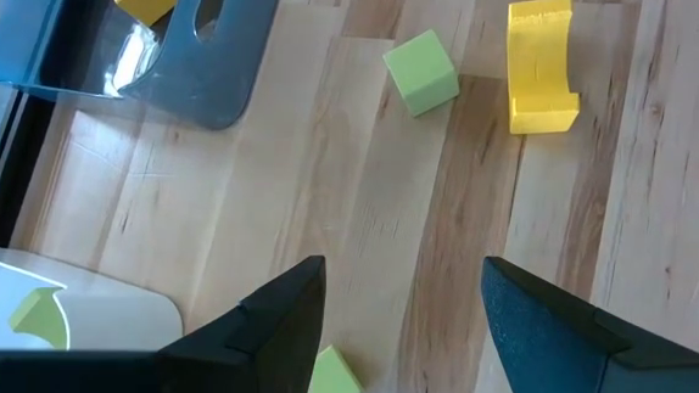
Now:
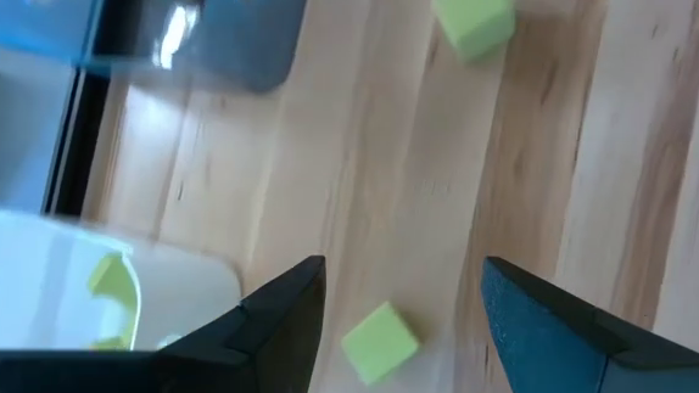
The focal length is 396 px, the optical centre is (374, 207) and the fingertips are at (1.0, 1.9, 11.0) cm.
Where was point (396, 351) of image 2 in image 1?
out of view
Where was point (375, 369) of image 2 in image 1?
out of view
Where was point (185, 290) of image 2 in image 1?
[123, 328]
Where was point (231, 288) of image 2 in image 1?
[175, 326]
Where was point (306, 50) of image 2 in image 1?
[262, 92]
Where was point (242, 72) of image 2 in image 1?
[199, 109]
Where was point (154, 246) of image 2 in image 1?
[92, 279]
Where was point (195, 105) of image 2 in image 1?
[147, 135]
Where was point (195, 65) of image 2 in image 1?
[150, 98]
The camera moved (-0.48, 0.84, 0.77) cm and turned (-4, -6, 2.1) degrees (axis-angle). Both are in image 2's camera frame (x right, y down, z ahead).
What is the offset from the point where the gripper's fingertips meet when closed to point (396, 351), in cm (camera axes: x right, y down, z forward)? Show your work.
In image 1: out of view, so can't triangulate
Depth by eye ≈ 20.2 cm
Right of the camera = (x − centre x) × depth ÷ focal length = (396 − 374) × 20.2 ÷ 396 = 1.1 cm
Down from the camera = (y − centre y) × depth ÷ focal length = (351 − 207) × 20.2 ÷ 396 = 7.3 cm
From the fingertips = (right, down, depth) − fingertips = (1.1, 7.3, 20.2) − (1.0, 1.9, 11.0) = (0.1, 5.4, 9.2) cm
Between the fingers? no
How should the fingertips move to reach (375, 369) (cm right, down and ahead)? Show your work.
In image 1: out of view, so can't triangulate
Depth by eye ≈ 20.6 cm
Right of the camera = (x − centre x) × depth ÷ focal length = (375 − 374) × 20.6 ÷ 396 = 0.1 cm
Down from the camera = (y − centre y) × depth ÷ focal length = (369 − 207) × 20.6 ÷ 396 = 8.4 cm
From the fingertips = (right, down, depth) − fingertips = (0.1, 8.4, 20.6) − (1.0, 1.9, 11.0) = (-0.9, 6.5, 9.6) cm
Between the fingers? no
